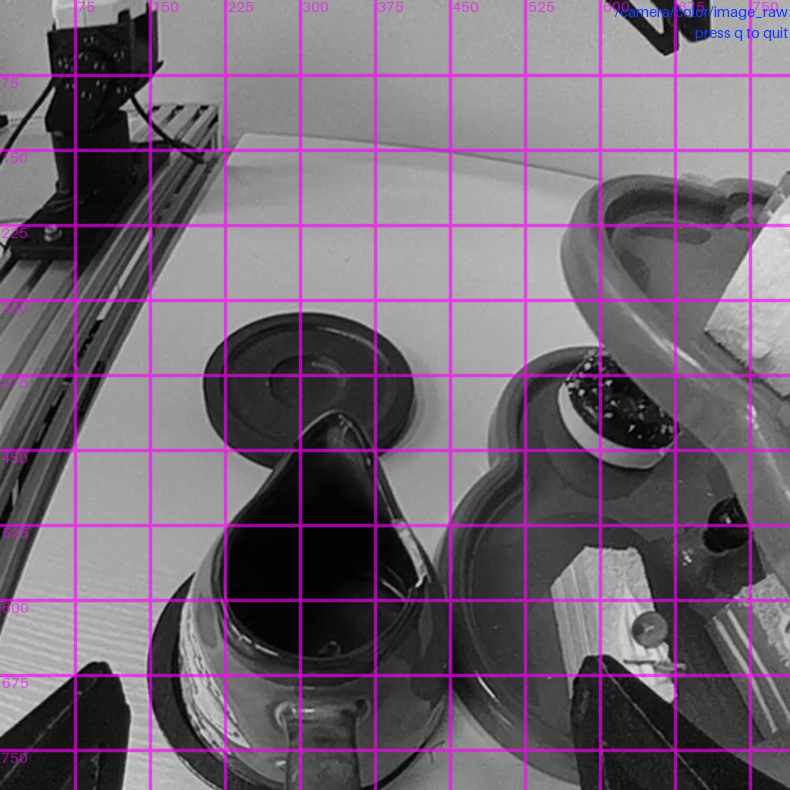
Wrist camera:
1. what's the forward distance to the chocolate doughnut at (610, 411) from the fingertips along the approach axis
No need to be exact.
18 cm
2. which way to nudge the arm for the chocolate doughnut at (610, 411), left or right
right
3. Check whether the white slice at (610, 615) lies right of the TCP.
yep
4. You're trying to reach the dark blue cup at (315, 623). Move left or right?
left
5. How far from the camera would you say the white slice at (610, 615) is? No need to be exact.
19 cm
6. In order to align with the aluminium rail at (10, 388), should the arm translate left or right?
left
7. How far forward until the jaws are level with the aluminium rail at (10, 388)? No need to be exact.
19 cm
